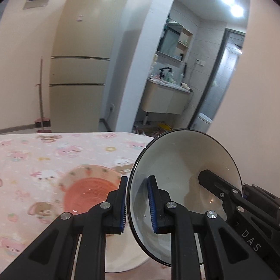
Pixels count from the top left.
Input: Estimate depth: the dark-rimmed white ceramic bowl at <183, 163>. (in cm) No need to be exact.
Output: 14 centimeters
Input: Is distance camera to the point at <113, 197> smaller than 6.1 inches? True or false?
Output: True
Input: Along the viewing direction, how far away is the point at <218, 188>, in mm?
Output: 107 millimeters
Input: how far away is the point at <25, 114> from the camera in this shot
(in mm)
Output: 1164 millimeters
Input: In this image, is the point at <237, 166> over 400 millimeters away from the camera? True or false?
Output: True
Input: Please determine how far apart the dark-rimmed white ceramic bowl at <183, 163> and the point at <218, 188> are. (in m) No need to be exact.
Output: 0.05 meters
